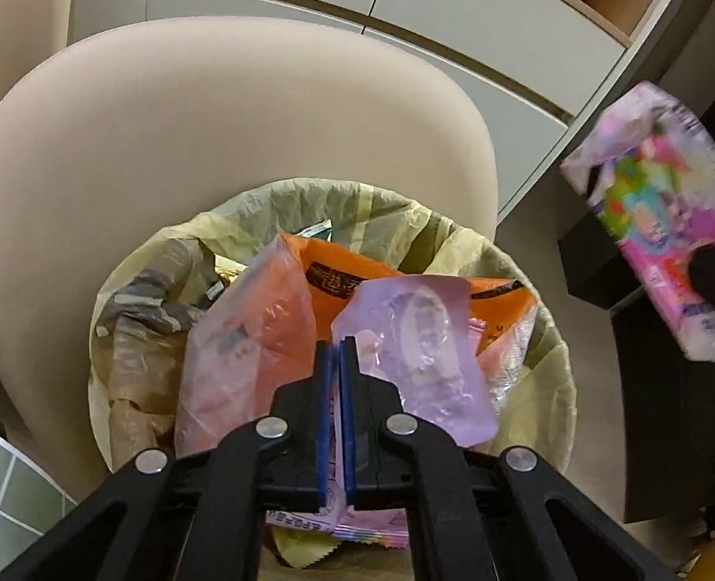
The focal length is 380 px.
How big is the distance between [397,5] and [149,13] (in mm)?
459

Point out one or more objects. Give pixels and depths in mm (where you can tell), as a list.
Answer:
- orange packet (349, 269): 143 mm
- cream chair (225, 126): 170 mm
- trash bin (554, 380): 175 mm
- clear pink plastic wrapper (430, 349)

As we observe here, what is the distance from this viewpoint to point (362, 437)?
7.9 cm

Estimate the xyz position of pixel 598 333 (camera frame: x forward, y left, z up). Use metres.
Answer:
(1.489, -1.105, -0.214)

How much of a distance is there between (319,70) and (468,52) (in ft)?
1.59

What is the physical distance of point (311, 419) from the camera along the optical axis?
8.6 centimetres

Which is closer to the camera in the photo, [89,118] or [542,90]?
[89,118]

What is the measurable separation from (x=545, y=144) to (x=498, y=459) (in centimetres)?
72.6

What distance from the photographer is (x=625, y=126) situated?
89 millimetres

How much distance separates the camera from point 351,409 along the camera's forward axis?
8.9 centimetres

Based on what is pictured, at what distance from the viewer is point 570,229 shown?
5.903ft

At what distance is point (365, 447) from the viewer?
0.251 feet

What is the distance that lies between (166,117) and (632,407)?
184.0 cm

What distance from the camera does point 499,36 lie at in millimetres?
486

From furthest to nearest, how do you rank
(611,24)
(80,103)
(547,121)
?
(547,121) > (611,24) > (80,103)

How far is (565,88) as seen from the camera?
53.1cm

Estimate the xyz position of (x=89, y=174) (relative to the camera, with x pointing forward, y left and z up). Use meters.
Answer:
(0.141, 0.127, 0.053)

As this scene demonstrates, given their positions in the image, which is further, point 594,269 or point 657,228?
point 594,269
